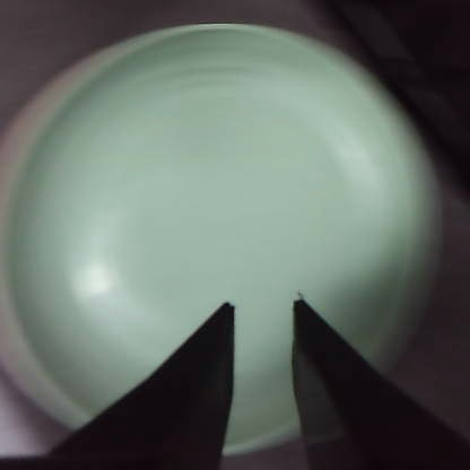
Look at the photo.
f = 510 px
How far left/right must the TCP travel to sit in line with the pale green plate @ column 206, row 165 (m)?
Left: 0.031 m.

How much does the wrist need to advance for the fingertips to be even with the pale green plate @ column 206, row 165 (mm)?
Around 163 mm.

